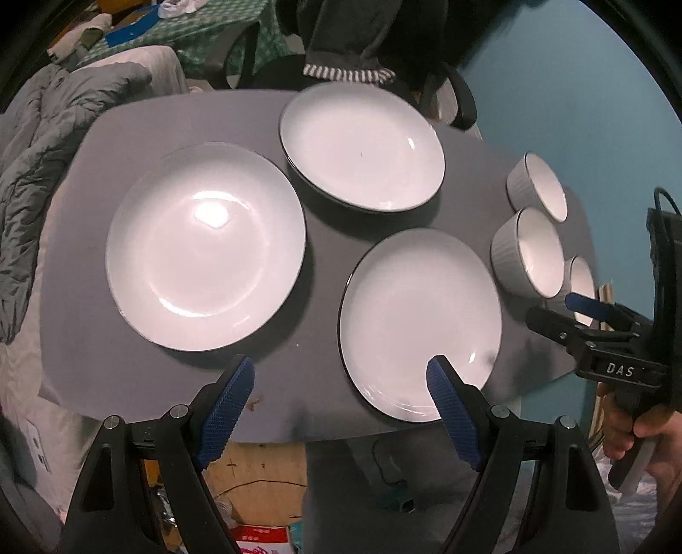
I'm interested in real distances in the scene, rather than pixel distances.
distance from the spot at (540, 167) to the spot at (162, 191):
479 millimetres
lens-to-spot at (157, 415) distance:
177 millimetres
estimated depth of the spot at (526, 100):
464 millimetres
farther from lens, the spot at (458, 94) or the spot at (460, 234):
The spot at (458, 94)
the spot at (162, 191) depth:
192 millimetres
